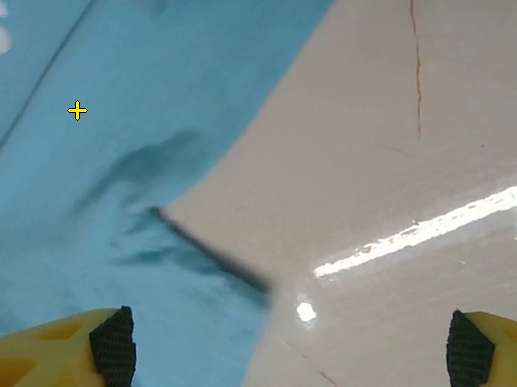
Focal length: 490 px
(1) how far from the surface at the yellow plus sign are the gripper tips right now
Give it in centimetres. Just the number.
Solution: 18
